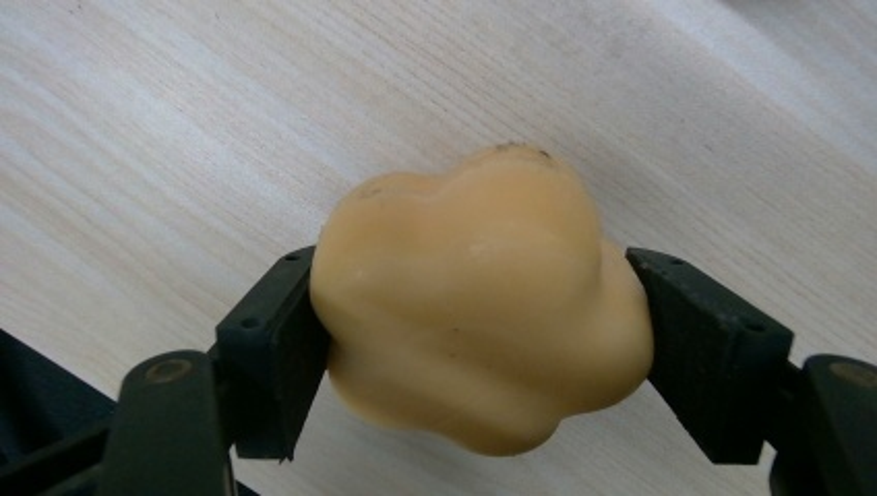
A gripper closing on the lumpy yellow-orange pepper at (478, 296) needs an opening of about 59 millimeters.
